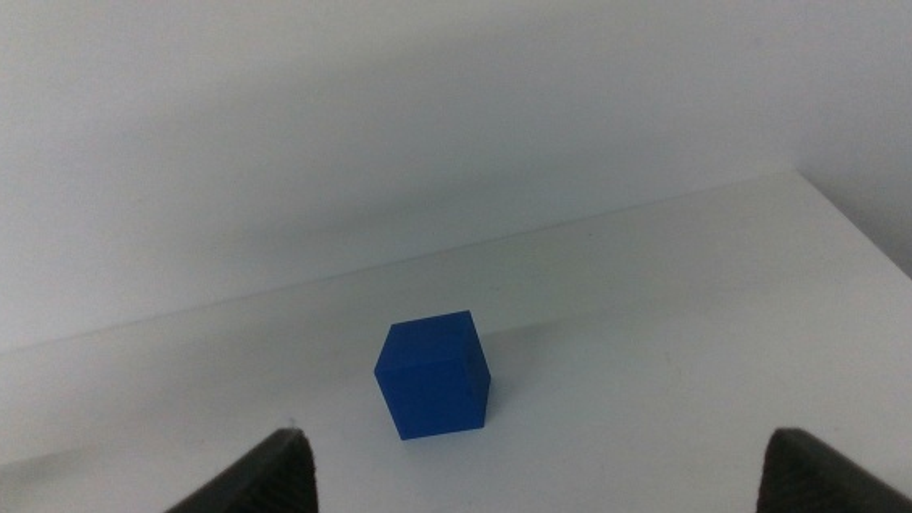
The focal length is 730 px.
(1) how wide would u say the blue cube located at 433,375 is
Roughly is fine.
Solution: Roughly 6 centimetres.
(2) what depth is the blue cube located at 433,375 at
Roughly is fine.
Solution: Roughly 40 centimetres.
